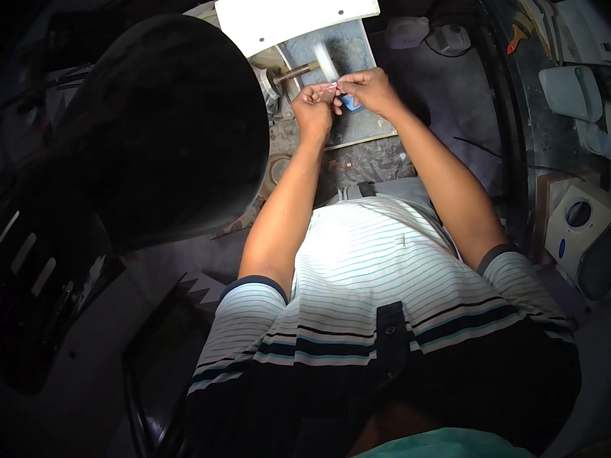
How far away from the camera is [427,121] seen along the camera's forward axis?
3.451ft

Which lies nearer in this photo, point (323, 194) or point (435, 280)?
point (435, 280)

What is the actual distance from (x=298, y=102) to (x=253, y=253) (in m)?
0.283

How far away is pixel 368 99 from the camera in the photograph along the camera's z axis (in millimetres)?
349

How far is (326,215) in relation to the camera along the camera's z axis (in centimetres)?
40.4

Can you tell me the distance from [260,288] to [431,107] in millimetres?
1264

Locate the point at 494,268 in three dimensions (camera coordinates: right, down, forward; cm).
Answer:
(24.1, 4.7, 22.6)

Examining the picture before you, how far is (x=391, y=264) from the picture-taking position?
0.283 meters

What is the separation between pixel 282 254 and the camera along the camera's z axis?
37.7 centimetres

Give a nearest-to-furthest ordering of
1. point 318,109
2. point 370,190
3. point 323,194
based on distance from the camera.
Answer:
point 318,109 → point 370,190 → point 323,194

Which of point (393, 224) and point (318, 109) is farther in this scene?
point (318, 109)

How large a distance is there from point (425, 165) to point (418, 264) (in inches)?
7.15

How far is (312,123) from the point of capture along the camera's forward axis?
392mm

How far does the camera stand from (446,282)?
219 mm

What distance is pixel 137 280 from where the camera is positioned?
7.085 feet

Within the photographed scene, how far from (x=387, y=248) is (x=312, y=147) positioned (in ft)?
0.730

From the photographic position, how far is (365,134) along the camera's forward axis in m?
0.530

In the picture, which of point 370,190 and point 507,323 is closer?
point 507,323

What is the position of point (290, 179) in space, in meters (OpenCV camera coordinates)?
(-0.027, -0.083, 0.393)

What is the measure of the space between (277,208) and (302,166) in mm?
87

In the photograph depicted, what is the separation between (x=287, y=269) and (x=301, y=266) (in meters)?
0.054

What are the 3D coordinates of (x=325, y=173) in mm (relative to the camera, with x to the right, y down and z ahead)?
(51, -146, 604)

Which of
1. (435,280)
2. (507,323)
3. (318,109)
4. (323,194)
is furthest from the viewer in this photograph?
(323,194)
